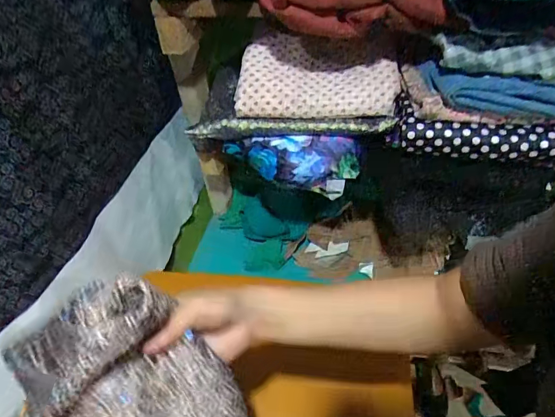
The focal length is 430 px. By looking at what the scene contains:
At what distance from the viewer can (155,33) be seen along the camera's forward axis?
68.8cm

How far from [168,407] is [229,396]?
5.7 centimetres

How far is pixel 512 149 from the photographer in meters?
0.58

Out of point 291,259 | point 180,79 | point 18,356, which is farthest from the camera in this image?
point 291,259

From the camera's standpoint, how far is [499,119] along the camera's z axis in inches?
22.57

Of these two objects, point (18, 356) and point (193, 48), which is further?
point (193, 48)

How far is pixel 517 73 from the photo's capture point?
0.53 metres

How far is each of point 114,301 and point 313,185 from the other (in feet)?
1.43

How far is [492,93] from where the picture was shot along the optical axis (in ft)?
1.80

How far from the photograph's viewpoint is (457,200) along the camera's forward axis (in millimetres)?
643

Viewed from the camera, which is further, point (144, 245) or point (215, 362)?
point (144, 245)

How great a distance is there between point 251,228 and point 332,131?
1.115 feet

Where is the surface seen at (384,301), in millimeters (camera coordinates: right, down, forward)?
(100, 87, 392)

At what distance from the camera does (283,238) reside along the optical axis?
0.91 metres

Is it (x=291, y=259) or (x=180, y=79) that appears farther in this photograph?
(x=291, y=259)

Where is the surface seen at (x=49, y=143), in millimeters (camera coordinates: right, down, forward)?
(-299, -85, 560)

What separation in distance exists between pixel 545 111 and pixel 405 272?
39.1 centimetres

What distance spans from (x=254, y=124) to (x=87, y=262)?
0.34m

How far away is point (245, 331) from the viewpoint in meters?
0.38

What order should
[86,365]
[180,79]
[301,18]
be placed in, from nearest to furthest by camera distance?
[86,365]
[301,18]
[180,79]

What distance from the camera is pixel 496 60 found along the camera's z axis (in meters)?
0.53

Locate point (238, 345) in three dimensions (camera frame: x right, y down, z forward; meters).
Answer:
(-0.036, 0.125, 0.386)

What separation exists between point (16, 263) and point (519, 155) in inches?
26.25
